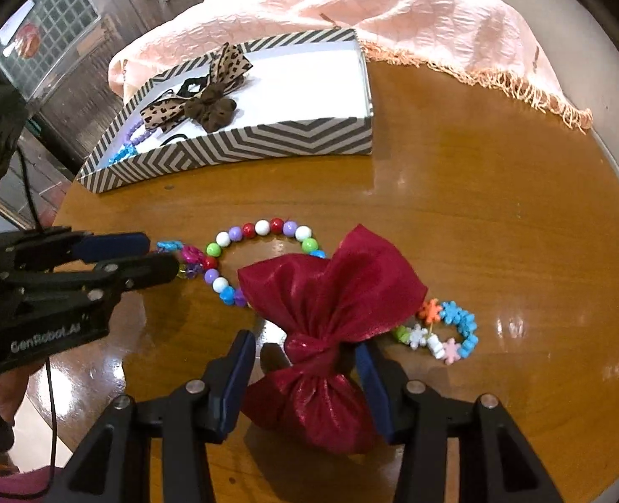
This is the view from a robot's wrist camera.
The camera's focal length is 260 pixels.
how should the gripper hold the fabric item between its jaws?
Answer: Gently, by the pinched middle
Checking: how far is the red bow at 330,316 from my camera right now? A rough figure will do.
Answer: About 108 millimeters.
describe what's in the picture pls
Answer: A gripper is over a dark red bow on a wooden table with colorful bead bracelets, a striped box of hair accessories and a pink fringed cloth behind.
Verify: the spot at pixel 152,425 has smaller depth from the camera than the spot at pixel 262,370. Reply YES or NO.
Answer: YES.
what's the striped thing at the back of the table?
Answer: An open, shallow box
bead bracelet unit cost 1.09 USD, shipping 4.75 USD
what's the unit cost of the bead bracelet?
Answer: The bead bracelet costs 1.09 USD per unit.
